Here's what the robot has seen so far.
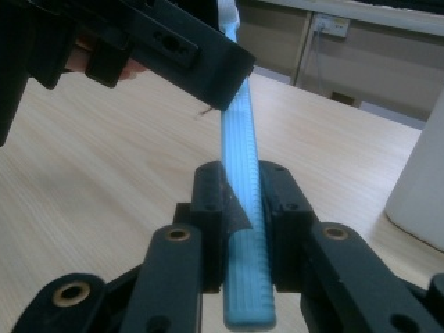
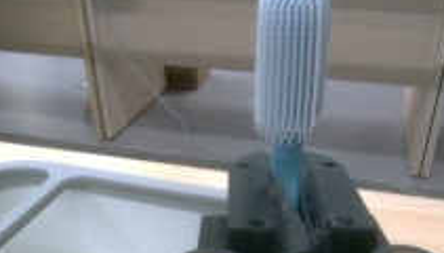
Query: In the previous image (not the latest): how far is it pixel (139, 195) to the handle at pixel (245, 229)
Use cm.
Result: 17.2 cm
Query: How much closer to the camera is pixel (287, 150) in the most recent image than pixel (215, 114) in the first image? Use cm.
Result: 29.3 cm
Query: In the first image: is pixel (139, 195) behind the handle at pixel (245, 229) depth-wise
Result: yes
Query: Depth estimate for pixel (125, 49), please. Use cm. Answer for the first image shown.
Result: 10.7 cm
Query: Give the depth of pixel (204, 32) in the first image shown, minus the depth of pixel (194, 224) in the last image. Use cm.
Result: -6.7 cm
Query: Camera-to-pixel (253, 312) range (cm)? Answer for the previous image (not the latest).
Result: 6.9 cm
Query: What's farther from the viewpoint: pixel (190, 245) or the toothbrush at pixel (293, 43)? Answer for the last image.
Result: pixel (190, 245)
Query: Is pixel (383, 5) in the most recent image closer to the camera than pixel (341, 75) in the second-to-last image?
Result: yes
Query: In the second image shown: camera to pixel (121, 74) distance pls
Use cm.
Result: 176.8 cm
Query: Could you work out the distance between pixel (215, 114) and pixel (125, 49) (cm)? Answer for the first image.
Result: 28.7 cm
